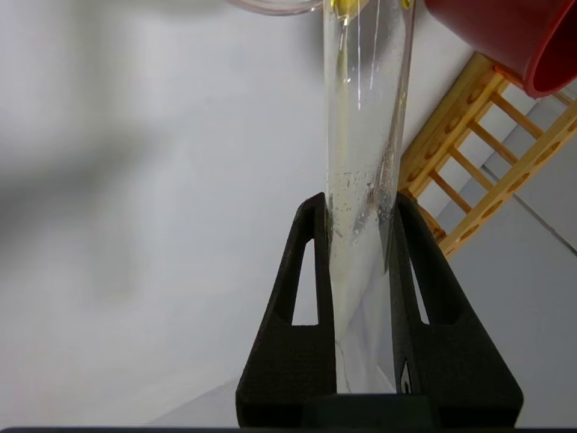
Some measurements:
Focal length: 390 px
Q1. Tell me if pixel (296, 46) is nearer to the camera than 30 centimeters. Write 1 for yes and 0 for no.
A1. 1

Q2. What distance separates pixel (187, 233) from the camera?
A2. 26.0 centimeters

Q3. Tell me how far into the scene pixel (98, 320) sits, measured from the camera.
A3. 27.4 centimeters

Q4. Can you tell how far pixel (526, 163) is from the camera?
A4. 26.5 centimeters

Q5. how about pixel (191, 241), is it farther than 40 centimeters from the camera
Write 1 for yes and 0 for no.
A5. 0

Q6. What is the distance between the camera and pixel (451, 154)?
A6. 35.6 centimeters

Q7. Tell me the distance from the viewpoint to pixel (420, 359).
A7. 10.3 centimeters

